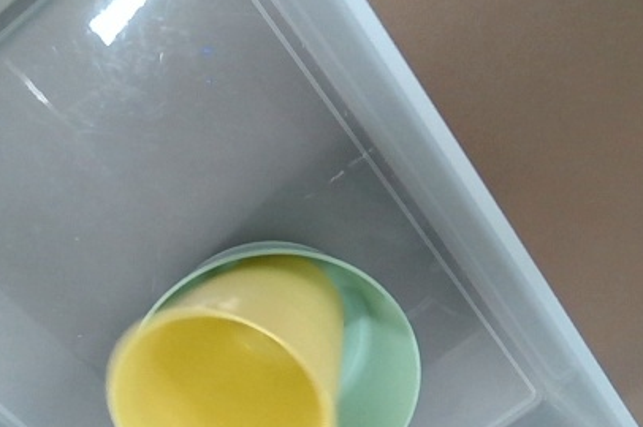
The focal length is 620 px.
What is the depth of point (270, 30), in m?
0.233
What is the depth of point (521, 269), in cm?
18.3
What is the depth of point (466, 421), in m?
0.310
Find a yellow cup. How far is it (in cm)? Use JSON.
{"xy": [227, 372], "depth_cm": 26.6}
